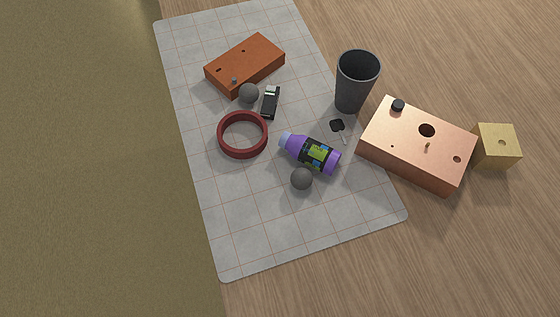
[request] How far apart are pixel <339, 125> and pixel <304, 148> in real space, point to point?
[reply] 0.110 m.
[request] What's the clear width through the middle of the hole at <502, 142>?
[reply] 0.013 m.
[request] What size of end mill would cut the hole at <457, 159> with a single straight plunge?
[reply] 0.013 m.
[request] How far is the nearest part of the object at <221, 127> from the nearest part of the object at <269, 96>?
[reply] 0.007 m.
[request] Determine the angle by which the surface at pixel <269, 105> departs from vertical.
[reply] 90°.
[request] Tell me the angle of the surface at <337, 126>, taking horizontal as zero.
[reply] 0°.
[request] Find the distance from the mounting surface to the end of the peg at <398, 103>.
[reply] 0.011 m.
